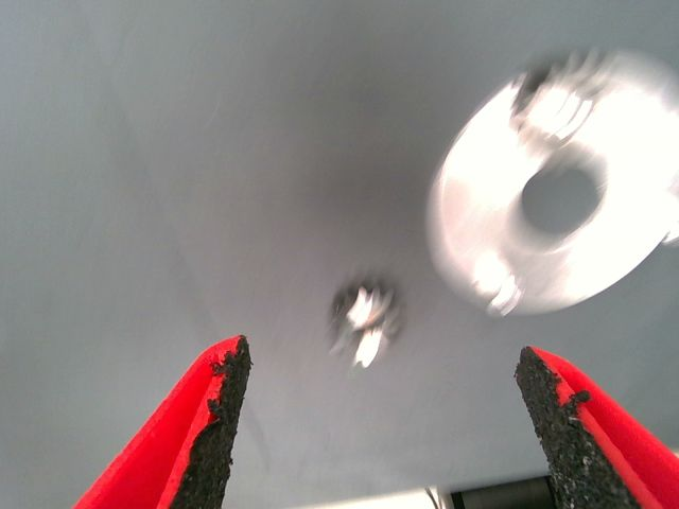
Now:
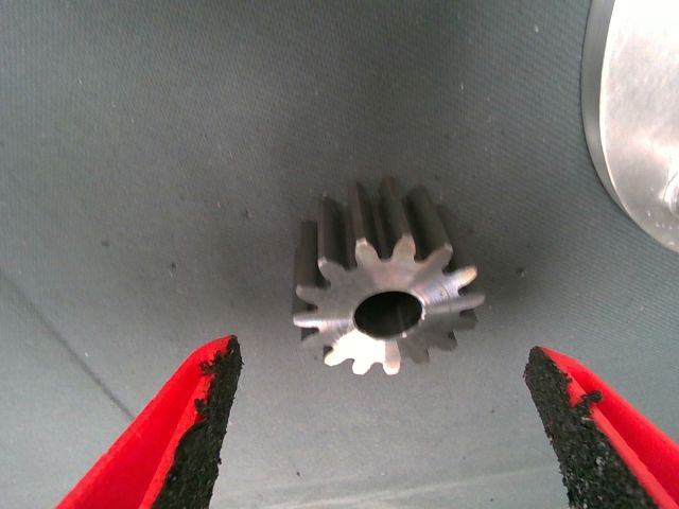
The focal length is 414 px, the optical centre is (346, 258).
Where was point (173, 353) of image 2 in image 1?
[260, 365]
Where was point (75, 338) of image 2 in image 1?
hidden
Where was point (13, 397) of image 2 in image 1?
hidden
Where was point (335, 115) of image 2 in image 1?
[334, 259]
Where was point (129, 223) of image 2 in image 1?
[251, 302]
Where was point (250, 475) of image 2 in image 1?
[294, 450]
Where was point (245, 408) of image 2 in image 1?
[293, 399]
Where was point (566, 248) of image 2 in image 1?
[442, 306]
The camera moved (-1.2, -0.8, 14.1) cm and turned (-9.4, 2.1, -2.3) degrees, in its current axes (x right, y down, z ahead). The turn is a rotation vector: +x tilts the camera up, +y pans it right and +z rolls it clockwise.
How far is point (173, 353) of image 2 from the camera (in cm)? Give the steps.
In image 1: (260, 365)
Lens distortion: small
Corrected for the turn = (260, 365) rotated by (9.4, -2.1, 2.3) degrees = (244, 292)
Disparity in x = 244 − 173 = 71 px
Pixels from centre = 244 − 346 = -102 px
Depth = (focal length × move right − pixels from centre × move ahead) ÷ disparity = (414 × (-1.2) − (-102) × 14.1) ÷ 71 = (-496.8 − (-1438.2)) ÷ 71 = 941.4 ÷ 71 = 13.3 cm
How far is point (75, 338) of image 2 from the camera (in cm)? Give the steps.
In image 1: hidden, so can't triangulate
Estimated depth ≈ 12.3 cm
